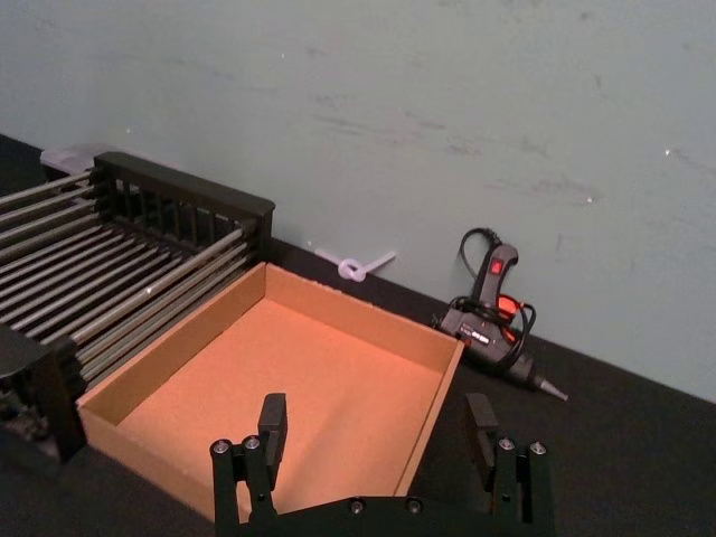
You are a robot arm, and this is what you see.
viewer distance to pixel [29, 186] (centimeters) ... 57.1
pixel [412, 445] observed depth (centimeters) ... 31.7
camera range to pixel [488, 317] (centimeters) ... 38.4
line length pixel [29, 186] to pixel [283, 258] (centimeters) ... 36.5
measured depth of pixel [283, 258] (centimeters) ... 50.5
